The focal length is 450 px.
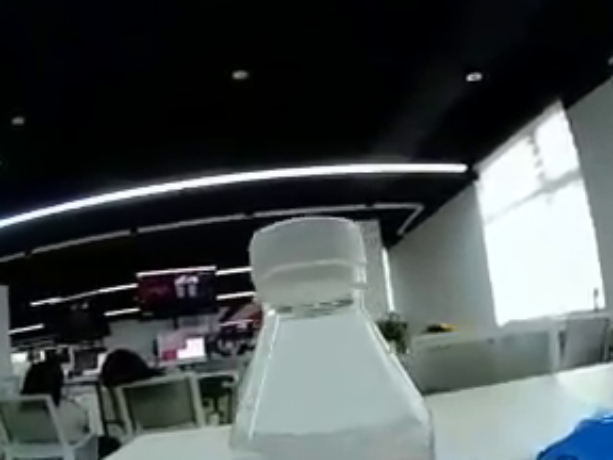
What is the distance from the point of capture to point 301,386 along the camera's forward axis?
0.105 meters

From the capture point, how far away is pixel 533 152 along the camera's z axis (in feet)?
12.900

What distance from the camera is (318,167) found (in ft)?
14.606

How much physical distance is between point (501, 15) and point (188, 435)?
3400 mm

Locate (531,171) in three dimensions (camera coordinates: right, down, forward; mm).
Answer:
(2116, -661, 3977)

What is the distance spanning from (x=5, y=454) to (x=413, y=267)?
5154 millimetres

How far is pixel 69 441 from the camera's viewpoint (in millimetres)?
2099

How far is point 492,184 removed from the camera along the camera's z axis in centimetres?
471.5

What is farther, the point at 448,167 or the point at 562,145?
the point at 448,167

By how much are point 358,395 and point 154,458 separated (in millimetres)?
694

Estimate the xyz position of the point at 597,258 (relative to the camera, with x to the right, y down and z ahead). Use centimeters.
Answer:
(225.5, 11.3, 302.1)

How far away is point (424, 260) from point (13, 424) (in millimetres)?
5004

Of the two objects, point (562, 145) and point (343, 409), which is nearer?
point (343, 409)

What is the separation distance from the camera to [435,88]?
3.884 m

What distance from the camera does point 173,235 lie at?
552.2 centimetres

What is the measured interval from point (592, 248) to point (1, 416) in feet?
14.434

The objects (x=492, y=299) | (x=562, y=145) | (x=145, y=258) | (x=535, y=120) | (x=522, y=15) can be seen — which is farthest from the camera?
(x=145, y=258)

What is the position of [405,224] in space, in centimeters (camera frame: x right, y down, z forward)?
(136.5, -9.3, 621.6)

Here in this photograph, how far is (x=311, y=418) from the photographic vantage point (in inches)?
3.91

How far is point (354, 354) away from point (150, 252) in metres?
5.611

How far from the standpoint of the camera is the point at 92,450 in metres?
2.296

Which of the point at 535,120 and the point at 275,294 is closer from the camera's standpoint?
the point at 275,294

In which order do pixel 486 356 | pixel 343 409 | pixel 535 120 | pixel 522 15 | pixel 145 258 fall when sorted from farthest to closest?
pixel 145 258 > pixel 535 120 > pixel 522 15 > pixel 486 356 > pixel 343 409
